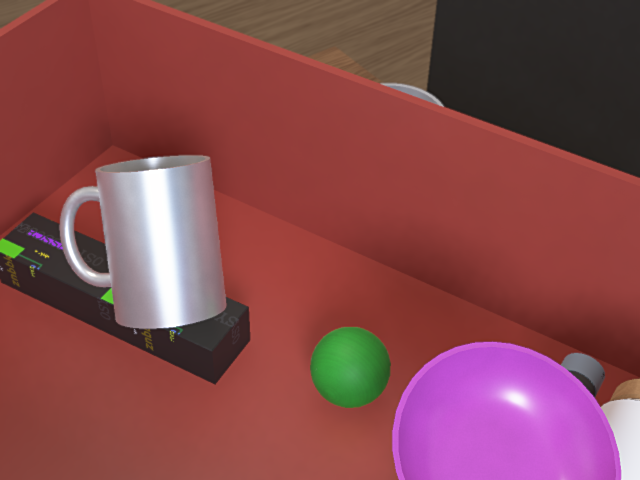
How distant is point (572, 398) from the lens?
524mm

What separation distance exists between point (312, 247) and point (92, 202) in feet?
0.651

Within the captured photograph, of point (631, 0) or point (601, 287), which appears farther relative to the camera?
point (631, 0)

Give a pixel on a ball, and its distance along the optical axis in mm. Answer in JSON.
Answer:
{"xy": [350, 367], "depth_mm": 655}

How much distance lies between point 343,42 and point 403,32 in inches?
6.47

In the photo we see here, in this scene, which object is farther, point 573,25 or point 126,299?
point 573,25

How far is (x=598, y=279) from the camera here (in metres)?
0.681

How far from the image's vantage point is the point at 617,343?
708mm

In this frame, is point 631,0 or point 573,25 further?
point 573,25

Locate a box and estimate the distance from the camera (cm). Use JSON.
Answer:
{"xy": [63, 291], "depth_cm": 73.0}

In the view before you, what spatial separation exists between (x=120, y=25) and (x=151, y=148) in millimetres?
122

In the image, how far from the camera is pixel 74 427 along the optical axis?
67.6 cm

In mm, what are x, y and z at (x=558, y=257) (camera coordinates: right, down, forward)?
(169, 12, 688)

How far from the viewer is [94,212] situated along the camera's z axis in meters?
0.833

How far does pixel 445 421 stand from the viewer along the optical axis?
52.4 centimetres

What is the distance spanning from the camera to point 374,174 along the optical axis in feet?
2.420

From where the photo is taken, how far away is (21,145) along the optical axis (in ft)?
2.595

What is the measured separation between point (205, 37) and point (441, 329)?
0.289 meters

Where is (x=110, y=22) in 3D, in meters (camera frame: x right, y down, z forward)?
(-0.172, -0.178, 0.796)
